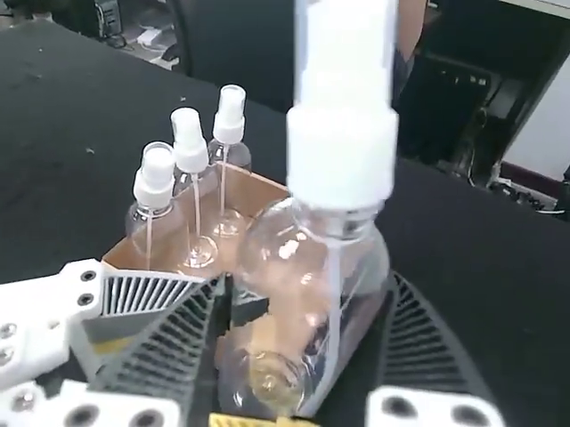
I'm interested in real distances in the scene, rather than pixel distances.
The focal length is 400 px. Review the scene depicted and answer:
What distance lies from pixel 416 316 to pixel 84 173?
0.381 m

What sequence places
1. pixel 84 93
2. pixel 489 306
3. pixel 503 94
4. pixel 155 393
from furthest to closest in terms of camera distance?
pixel 503 94 > pixel 84 93 > pixel 489 306 > pixel 155 393

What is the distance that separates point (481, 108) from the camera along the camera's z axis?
55.21 inches

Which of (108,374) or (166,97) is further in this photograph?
(166,97)

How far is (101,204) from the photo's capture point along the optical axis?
37.5 cm

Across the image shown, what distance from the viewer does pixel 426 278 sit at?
0.356 m

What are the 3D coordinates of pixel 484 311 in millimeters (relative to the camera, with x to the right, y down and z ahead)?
(172, 86, 340)

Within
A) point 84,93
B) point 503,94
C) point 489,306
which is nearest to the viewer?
point 489,306

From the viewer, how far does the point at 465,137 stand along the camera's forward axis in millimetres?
1491

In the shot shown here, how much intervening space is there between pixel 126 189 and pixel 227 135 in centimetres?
14.9

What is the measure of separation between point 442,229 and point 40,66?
1.733 feet

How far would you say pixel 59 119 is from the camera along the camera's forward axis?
0.454 m

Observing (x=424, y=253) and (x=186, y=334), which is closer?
(x=186, y=334)

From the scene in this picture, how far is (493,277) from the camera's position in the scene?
36.7 centimetres

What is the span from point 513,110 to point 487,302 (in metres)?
1.277

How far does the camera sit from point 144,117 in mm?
472

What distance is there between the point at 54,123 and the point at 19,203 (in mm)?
122

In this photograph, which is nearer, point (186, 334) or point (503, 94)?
point (186, 334)

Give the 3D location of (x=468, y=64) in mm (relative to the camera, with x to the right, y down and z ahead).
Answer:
(636, -488, 1361)

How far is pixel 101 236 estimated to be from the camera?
34.7 centimetres

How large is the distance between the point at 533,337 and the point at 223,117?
0.993 ft

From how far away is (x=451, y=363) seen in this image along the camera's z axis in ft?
0.293

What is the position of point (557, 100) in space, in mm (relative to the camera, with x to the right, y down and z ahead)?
(920, -364, 1337)
